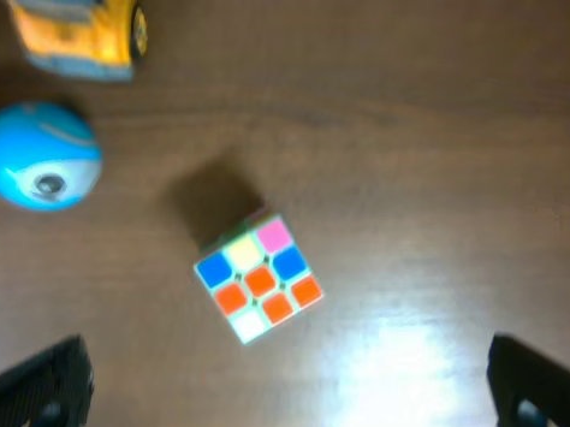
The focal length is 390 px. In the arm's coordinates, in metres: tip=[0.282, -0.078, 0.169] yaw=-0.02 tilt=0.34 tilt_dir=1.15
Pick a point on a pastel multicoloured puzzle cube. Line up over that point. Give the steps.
Pastel multicoloured puzzle cube: at (254, 272)
Spot straight below the gripper: (249, 252)
Error right in the image ≈ 0.002 m
Error up in the image ≈ -0.011 m
Image right, in the arm's axes = (cos(yaw), sin(yaw)) = (cos(-0.02), sin(-0.02)) = (1.000, -0.020)
Image up, in the arm's axes = (-sin(yaw), cos(yaw)) = (0.020, 1.000)
Move = error right × image right + error up × image up = 0.002 × (1.000, -0.020) + (-0.011) × (0.020, 1.000) = (0.002, -0.011) m
Goal = tip + move = (0.282, -0.078) + (0.002, -0.011) = (0.284, -0.089) m
Length of the move = √(0.002² + (-0.011)²) = 0.011 m
Lined up to begin with (within 0.02 m)? 0.011 < 0.02, so yes
